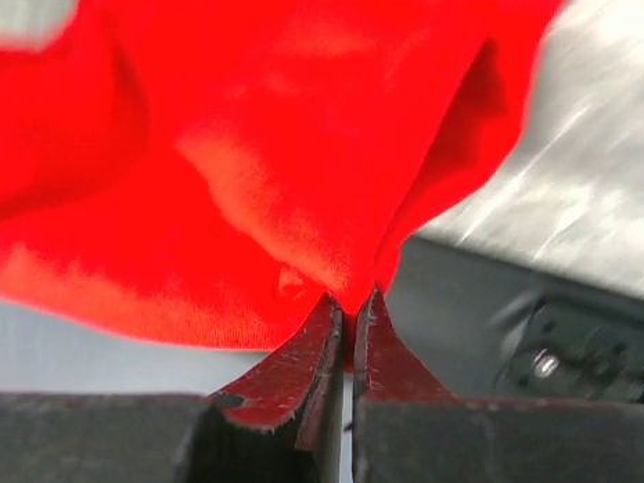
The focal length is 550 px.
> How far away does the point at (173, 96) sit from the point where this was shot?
about 25.2 cm
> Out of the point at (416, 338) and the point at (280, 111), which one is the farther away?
the point at (416, 338)
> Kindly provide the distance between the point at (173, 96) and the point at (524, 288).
about 20.9 cm
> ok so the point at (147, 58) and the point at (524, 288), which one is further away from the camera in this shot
the point at (524, 288)
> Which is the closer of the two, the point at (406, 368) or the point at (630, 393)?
the point at (406, 368)
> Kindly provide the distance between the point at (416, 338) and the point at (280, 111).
about 16.7 cm
